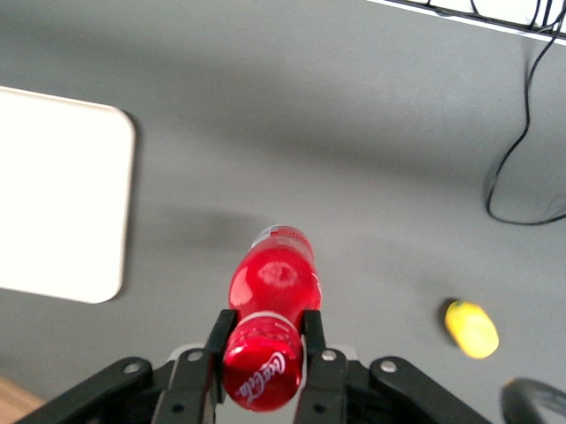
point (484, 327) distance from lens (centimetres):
43.1
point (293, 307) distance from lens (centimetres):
14.0
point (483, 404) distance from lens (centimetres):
49.7
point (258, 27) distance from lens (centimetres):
40.9
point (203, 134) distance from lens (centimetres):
43.0
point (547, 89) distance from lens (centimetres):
42.3
